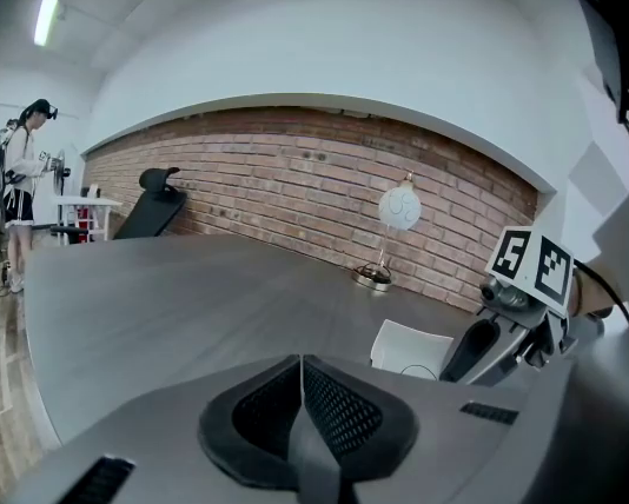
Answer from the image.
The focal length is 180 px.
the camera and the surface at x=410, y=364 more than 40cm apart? No.
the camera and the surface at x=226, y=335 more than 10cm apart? Yes.
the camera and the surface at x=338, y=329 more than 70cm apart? No.
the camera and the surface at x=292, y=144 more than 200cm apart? No.
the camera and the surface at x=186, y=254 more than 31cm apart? Yes.
